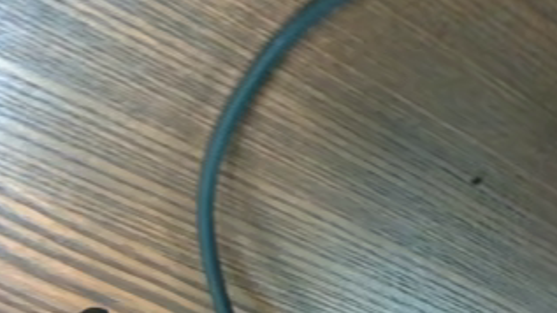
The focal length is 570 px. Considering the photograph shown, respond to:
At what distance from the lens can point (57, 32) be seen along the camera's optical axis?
12.2 cm

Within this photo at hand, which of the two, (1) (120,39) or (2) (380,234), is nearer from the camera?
(1) (120,39)

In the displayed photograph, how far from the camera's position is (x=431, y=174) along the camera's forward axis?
14.1 cm

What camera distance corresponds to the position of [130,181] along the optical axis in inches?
5.47

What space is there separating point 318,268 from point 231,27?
0.07 meters

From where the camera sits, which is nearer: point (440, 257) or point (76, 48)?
point (76, 48)

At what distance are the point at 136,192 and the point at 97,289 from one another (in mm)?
32

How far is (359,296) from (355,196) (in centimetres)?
3.2

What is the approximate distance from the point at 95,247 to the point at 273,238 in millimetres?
45

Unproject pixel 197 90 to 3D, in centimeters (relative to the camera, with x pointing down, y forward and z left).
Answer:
(-1.5, 12.9, 1.8)

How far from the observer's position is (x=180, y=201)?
0.14 meters

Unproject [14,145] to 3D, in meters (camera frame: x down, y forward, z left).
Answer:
(-0.003, 0.133, 0.060)

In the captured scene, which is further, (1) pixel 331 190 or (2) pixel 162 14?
(1) pixel 331 190

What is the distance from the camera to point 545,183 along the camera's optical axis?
143mm

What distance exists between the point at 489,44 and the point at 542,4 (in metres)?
0.01

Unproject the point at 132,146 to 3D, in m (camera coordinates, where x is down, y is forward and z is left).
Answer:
(-0.002, 0.135, 0.034)

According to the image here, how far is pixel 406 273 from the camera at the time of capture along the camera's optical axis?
0.508ft

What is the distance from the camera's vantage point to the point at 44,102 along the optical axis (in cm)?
12.9

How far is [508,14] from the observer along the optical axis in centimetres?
12.3

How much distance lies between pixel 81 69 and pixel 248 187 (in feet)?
0.15

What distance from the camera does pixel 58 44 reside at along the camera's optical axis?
123mm
